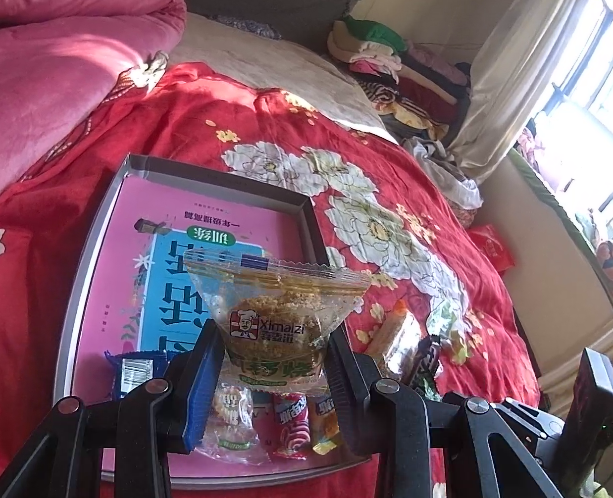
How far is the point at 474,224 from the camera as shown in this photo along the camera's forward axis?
1.716 meters

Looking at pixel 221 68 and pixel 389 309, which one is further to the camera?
pixel 221 68

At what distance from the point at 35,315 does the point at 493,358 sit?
0.568 m

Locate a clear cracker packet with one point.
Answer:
(276, 321)

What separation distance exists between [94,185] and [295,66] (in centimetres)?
105.8

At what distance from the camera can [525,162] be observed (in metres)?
1.447

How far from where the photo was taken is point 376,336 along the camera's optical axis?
0.310m

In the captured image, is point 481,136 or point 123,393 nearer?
point 123,393

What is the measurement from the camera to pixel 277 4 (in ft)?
4.767

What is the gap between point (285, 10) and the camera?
1.493 m

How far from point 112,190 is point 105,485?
0.251m

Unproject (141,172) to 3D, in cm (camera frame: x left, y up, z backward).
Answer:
(17.8, 8.5, -29.1)

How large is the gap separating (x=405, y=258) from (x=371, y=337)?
0.529 ft

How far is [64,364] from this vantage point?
142mm

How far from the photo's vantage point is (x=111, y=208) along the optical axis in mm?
248

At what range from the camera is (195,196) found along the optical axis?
1.047 feet

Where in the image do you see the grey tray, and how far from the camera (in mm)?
(83, 276), 187 mm

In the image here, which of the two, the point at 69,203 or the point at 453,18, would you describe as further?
the point at 453,18

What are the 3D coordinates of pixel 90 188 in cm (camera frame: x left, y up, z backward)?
(20.7, 5.9, -23.7)
